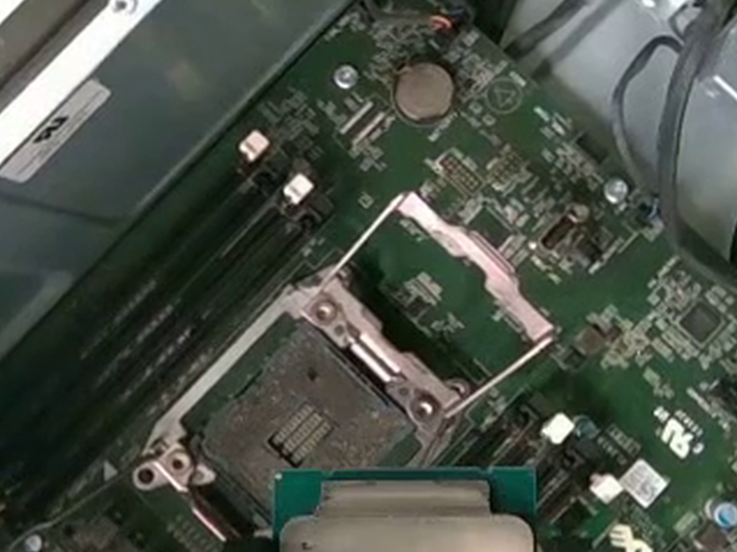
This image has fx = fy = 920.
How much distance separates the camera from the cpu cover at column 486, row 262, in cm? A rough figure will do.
31 cm from the camera.
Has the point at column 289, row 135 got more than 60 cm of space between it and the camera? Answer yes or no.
no
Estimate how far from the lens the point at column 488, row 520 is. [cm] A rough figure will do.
Depth: 16 cm.
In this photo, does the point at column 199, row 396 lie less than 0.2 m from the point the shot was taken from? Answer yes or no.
no
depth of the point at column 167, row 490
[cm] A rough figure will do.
The point at column 167, row 490 sits about 31 cm away.
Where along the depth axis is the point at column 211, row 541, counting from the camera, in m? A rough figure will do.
It's about 0.31 m away.
